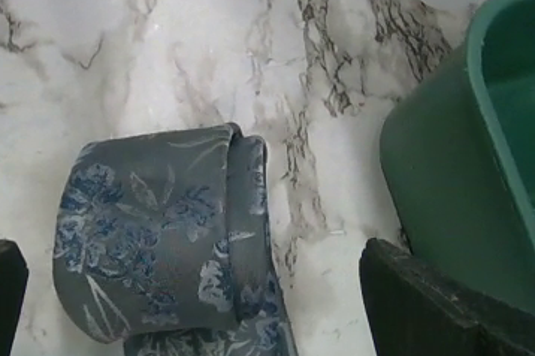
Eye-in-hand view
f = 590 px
From the middle of the image, which direction, left or right, should a sideways sweep go so that it meets the green plastic compartment tray at x=532, y=160 on its way to the border?

right

If the green plastic compartment tray at x=532, y=160 were nudged away from the picture's centre line, which way would it travel, left or right?

right

